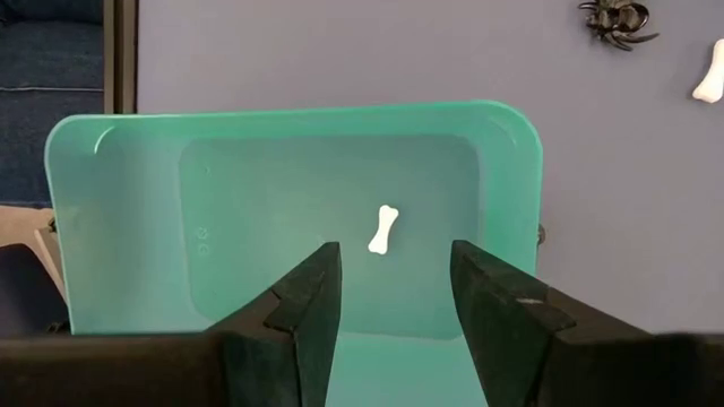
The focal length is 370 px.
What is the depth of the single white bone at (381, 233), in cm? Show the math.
True size: about 2.5 cm
Endpoints: (376, 252), (390, 207)
Size in pixels = sqrt((390 - 376)^2 + (252 - 207)^2) = 47 px
Depth = focal length * true size / size in pixels = 370 * 2.5 / 47 = 19.7 cm
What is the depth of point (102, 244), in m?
0.180
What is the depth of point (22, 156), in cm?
32.3
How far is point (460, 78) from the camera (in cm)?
17.5
